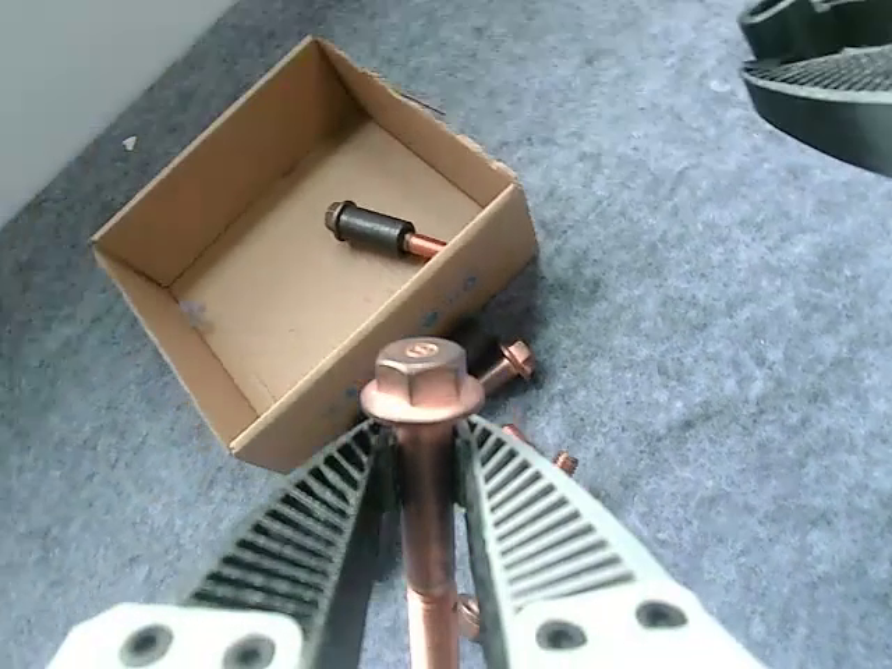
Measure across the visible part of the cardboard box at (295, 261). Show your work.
Real size ≈ 15.6 cm
Edge pixels: (175, 371), (445, 125)
Size in the image = √((445 - 175)² + (371 - 125)²) = 365 px
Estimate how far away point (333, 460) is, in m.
0.115
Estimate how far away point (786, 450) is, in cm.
22.7
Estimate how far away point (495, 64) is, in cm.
33.7
